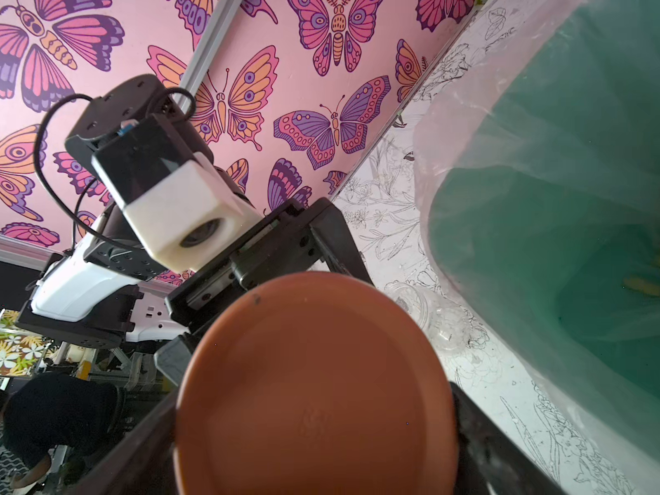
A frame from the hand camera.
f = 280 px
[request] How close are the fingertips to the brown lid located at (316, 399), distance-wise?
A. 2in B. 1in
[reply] B. 1in
